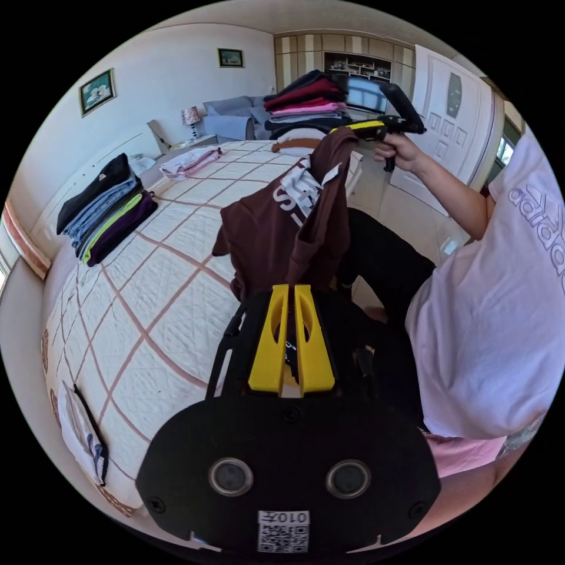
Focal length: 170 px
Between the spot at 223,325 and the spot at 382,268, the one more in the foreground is the spot at 223,325.
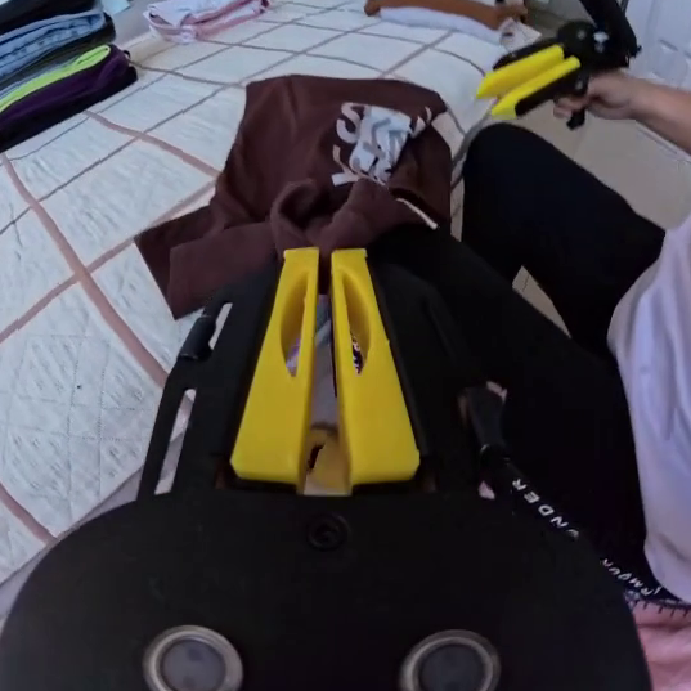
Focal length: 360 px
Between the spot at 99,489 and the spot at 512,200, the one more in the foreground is the spot at 99,489.
